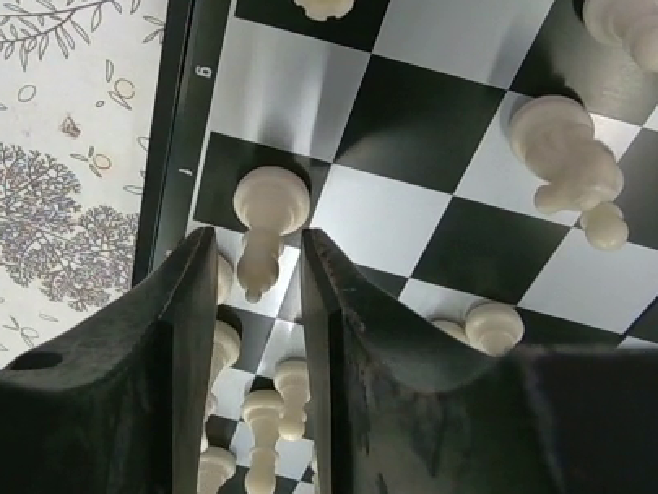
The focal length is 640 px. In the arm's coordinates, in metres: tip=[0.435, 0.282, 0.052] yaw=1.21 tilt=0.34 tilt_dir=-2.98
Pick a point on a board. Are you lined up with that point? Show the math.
Board: pixel (387, 103)
Going straight down, the gripper lands at: (254, 243)
Offset right in the image ≈ 0.029 m
Offset up in the image ≈ 0.028 m
Image right, in the arm's axes = (cos(yaw), sin(yaw)) = (cos(1.21), sin(1.21)) = (0.353, 0.936)
Image up, in the arm's axes = (-sin(yaw), cos(yaw)) = (-0.936, 0.353)
Move = offset right · image right + offset up · image up = 0.029 · (0.353, 0.936) + 0.028 · (-0.936, 0.353) = (-0.016, 0.037) m
New position = tip + move = (0.435, 0.282) + (-0.016, 0.037) = (0.419, 0.319) m
Distance to move = √((-0.016)² + 0.037²) = 0.040 m
Lined up (within 0.02 m)? 0.040 ≥ 0.02, so no
